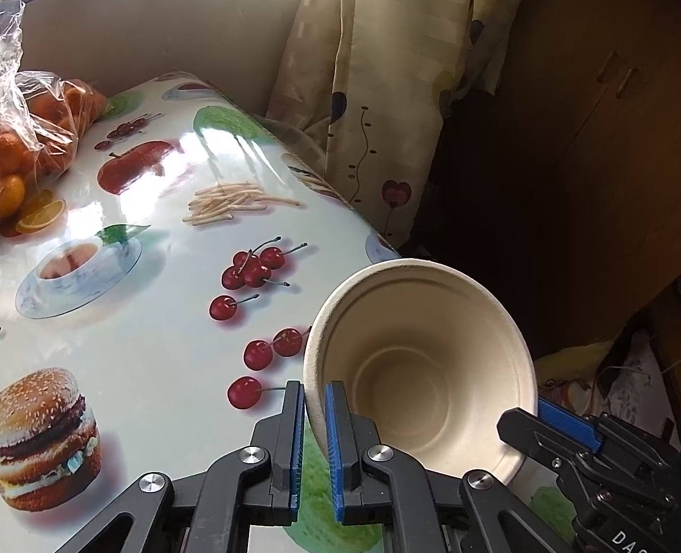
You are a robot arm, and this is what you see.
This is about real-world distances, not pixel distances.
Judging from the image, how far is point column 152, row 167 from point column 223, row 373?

209 millimeters

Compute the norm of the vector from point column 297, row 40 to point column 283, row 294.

490 millimeters

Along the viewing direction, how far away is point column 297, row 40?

450 millimeters

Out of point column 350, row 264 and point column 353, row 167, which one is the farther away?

point column 353, row 167

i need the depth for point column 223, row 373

173 millimeters

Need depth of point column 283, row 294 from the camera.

214 millimeters

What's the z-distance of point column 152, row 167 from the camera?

254 millimeters

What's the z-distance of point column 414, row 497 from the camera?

59 millimeters

